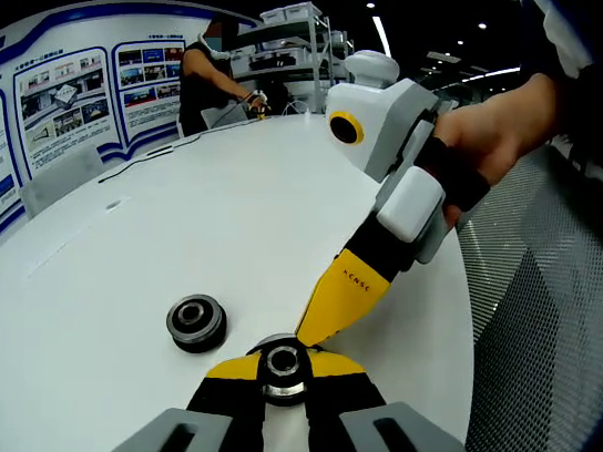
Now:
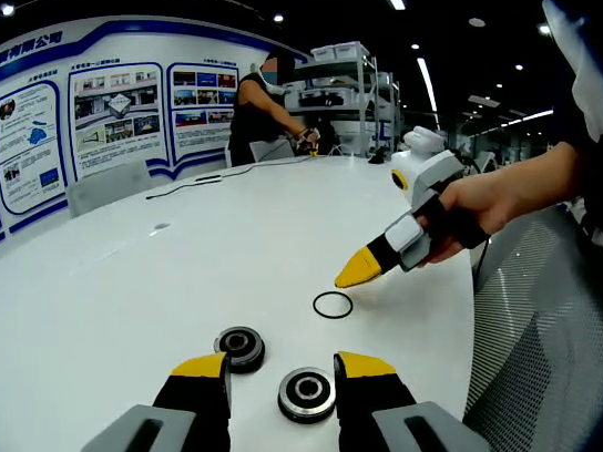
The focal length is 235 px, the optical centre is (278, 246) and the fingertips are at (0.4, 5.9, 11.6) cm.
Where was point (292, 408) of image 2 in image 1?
[268, 388]
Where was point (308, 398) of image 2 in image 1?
[285, 374]
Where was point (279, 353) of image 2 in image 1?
[245, 320]
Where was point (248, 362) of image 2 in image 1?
[208, 337]
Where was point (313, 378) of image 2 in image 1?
[288, 347]
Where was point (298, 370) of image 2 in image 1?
[267, 339]
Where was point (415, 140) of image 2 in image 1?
[361, 60]
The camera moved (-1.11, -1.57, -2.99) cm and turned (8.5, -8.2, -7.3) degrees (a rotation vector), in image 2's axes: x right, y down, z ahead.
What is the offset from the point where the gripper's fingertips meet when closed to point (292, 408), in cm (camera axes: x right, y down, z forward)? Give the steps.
In image 1: (268, 388)
Lens distortion: too large to triangulate
Depth by eye: about 12.9 cm
Right of the camera: about 0.9 cm
Down from the camera: about 10.8 cm
From the fingertips = (right, down, depth) - fingertips = (0.9, 10.8, 12.9) - (0.4, 5.9, 11.6) = (0.5, 4.9, 1.3) cm
Would the fingertips close on that exact spot? no
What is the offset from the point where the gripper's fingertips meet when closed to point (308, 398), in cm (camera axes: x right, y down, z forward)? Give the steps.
In image 1: (285, 374)
Lens distortion: too large to triangulate
Depth by eye: about 13.3 cm
Right of the camera: about 2.0 cm
Down from the camera: about 10.2 cm
From the fingertips = (right, down, depth) - fingertips = (2.0, 10.2, 13.3) - (0.4, 5.9, 11.6) = (1.6, 4.3, 1.7) cm
Would the fingertips close on that exact spot? no
